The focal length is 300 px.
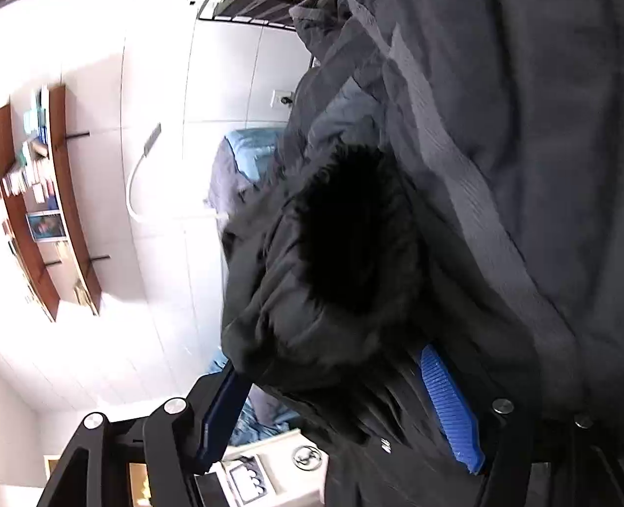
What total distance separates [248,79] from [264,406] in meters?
1.759

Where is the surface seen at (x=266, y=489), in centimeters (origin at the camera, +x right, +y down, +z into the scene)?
(-23.8, 108.3, 108.1)

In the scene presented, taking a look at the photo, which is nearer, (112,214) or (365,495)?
(365,495)

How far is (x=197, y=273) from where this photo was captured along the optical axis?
5.857 ft

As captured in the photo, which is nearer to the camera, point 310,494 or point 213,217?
point 310,494

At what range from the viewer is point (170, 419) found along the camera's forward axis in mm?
70

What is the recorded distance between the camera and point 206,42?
107.8 centimetres

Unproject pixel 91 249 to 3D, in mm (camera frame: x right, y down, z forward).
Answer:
(-1252, -38, 1384)

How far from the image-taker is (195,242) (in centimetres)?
166.9

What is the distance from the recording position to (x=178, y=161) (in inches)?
53.76

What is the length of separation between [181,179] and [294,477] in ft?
5.152

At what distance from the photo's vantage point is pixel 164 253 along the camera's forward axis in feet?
5.308

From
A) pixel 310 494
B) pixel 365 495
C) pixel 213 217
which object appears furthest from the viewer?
pixel 213 217

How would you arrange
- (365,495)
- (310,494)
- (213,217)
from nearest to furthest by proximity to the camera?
(365,495)
(310,494)
(213,217)

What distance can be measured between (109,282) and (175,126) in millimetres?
996

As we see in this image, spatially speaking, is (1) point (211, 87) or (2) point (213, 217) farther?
(2) point (213, 217)

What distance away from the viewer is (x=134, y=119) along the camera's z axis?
1152mm

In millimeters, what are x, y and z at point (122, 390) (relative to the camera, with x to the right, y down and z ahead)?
(-1650, 1135, 2027)

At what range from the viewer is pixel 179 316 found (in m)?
1.907

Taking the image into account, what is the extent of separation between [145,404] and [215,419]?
2936 mm

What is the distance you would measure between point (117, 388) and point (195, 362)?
31.31 inches

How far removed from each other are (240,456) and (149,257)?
3.901 ft

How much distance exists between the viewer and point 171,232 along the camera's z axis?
1564mm
